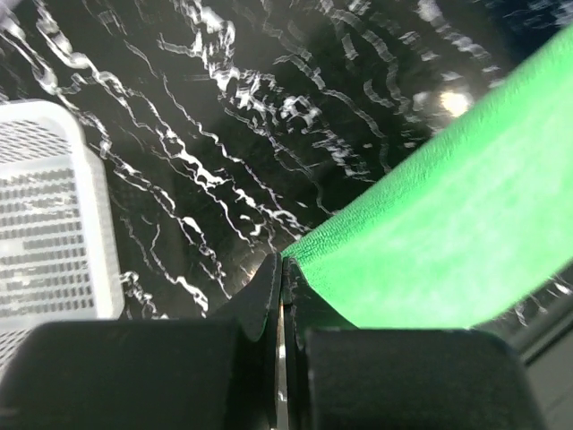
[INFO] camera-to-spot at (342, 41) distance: 40.2 centimeters
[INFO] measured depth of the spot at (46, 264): 42.3 centimeters
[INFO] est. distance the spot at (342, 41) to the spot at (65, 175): 36.3 centimeters
